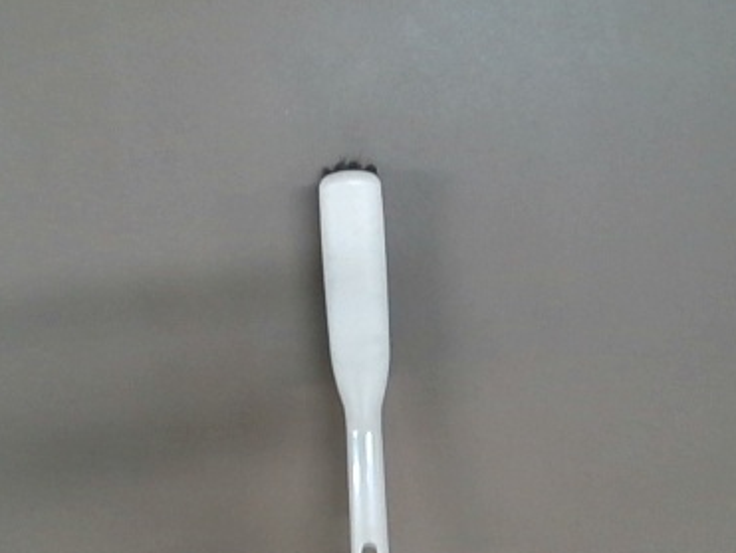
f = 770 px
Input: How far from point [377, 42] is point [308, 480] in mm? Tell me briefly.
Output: 303 mm or so.
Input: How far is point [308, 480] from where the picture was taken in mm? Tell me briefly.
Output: That's 545 mm.
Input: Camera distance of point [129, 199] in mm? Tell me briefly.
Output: Point [129, 199] sits about 508 mm away.
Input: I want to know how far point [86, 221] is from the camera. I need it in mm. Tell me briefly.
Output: It's about 510 mm away.
